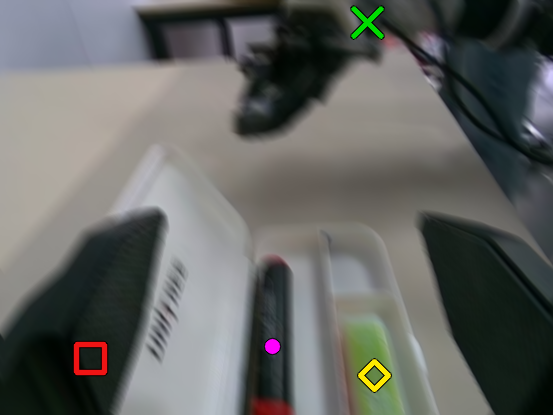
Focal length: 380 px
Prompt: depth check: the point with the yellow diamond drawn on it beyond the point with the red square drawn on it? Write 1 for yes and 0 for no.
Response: 1

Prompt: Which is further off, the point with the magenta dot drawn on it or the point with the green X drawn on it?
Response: the point with the green X drawn on it

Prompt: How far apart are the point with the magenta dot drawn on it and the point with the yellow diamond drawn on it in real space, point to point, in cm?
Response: 5.5 cm

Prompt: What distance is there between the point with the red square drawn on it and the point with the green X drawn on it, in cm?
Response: 30.1 cm

